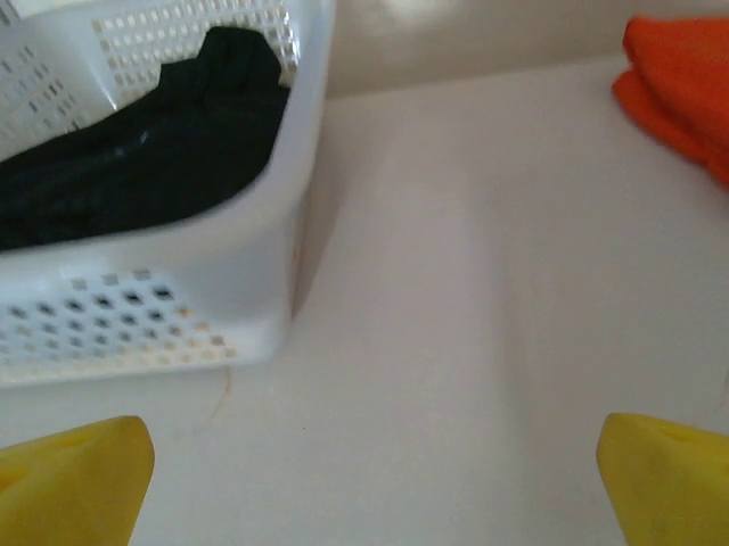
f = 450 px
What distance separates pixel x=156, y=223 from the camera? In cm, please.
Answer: About 18.5 cm.
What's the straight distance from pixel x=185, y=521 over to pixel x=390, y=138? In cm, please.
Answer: About 27.8 cm.
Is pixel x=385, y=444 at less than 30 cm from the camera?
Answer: Yes.
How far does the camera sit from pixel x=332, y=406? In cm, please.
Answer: About 18.9 cm.
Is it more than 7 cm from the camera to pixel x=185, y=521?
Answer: Yes.
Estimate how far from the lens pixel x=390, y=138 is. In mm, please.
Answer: About 343 mm.
